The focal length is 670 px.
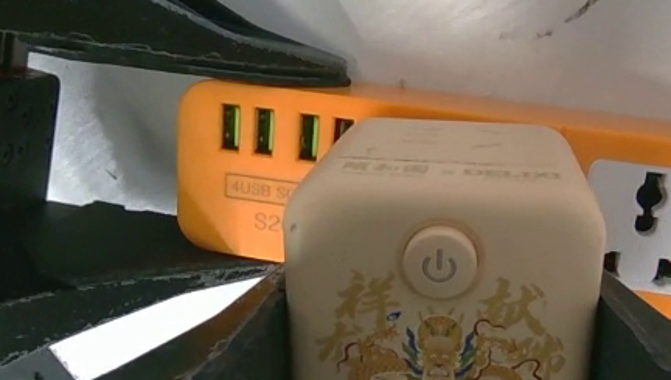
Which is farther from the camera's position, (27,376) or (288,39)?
(27,376)

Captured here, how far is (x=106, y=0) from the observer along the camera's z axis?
15.5 centimetres

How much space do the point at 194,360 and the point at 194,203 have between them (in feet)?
0.337

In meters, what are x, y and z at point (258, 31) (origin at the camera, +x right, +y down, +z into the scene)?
(-0.020, -0.043, 0.186)

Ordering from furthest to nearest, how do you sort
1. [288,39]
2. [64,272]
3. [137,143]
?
[137,143], [288,39], [64,272]

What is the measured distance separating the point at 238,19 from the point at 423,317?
0.354ft

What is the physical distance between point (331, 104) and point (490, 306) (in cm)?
8.2

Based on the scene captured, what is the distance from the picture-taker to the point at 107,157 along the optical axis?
0.238m

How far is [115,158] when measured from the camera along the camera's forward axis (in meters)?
0.238

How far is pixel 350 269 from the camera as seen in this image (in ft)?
0.361

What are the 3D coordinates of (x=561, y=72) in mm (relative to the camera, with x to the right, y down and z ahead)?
(66, -35, 187)

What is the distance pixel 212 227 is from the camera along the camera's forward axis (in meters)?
0.193

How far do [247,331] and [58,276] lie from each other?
0.081m

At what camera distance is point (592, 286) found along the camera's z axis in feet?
0.345

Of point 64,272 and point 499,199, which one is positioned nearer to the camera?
point 499,199

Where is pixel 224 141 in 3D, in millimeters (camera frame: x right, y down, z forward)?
(-28, -13, 184)

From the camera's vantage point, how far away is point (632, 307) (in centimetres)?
10.5

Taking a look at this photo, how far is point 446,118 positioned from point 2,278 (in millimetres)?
107

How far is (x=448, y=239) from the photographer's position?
10.5cm

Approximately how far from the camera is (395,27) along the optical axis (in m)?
0.196

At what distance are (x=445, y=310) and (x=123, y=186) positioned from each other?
0.526ft

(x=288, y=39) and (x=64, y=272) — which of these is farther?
(x=288, y=39)

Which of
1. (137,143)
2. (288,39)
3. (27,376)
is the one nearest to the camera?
(288,39)
